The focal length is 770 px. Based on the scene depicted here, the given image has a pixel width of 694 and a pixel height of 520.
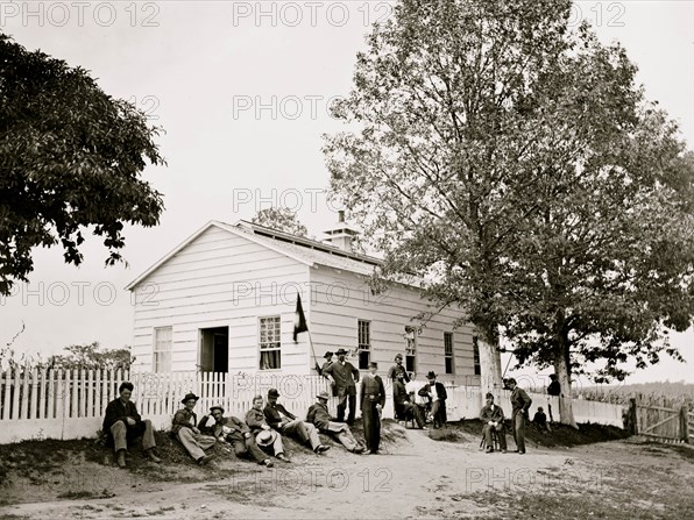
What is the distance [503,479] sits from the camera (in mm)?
14305

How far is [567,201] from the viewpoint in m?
21.5

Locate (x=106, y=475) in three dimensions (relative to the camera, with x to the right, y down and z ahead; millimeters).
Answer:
(-3820, 3422, 12281)

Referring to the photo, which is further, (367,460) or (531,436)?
(531,436)

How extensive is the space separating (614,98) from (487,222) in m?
5.49

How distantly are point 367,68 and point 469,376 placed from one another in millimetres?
12615

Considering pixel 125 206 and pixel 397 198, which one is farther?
pixel 397 198

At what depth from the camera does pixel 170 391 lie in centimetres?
1548

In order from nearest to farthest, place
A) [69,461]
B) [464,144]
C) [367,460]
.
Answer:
[69,461]
[367,460]
[464,144]

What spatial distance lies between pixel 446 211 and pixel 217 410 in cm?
1067

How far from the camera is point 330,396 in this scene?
19156 mm

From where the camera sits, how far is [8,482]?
37.0 feet

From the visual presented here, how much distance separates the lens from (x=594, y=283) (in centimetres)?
2403

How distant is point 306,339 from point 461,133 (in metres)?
7.59

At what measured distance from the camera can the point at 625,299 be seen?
22.3 meters

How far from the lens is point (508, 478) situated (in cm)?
1445

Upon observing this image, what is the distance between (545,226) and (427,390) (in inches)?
223

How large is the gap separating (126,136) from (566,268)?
14.4m

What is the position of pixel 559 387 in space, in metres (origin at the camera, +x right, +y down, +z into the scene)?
(7.50, 4.52, 27.30)

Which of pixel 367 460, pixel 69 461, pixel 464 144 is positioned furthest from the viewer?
pixel 464 144

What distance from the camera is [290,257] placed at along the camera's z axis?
22.6 metres

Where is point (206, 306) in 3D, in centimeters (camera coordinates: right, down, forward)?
(-442, 147, 2437)
